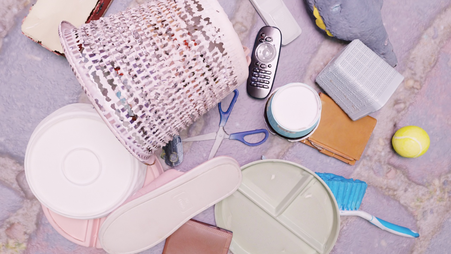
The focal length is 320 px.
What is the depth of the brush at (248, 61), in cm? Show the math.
Edges: (244, 45), (212, 107)
Actual size parallel to the image plane ≈ 12.7 cm
Size in pixels = sqrt((244 - 212)^2 + (107 - 45)^2) = 70 px
Distance = focal length * actual size / size in pixels = 320 * 12.7 / 70 = 58.1 cm
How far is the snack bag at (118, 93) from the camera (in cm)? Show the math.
Edges: (114, 67), (132, 120)
Actual size parallel to the image plane ≈ 10.0 cm
Size in pixels = sqrt((132 - 114)^2 + (120 - 67)^2) = 56 px
Distance = focal length * actual size / size in pixels = 320 * 10.0 / 56 = 57.1 cm
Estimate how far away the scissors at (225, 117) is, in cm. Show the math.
Edges: (181, 140), (238, 92)
Actual size parallel to the image plane ≈ 14.3 cm
Size in pixels = sqrt((238 - 181)^2 + (140 - 92)^2) = 75 px
Distance = focal length * actual size / size in pixels = 320 * 14.3 / 75 = 61.0 cm
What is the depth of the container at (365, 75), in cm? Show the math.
Edges: (335, 55), (384, 105)
Actual size parallel to the image plane ≈ 12.8 cm
Size in pixels = sqrt((384 - 335)^2 + (105 - 55)^2) = 70 px
Distance = focal length * actual size / size in pixels = 320 * 12.8 / 70 = 58.5 cm
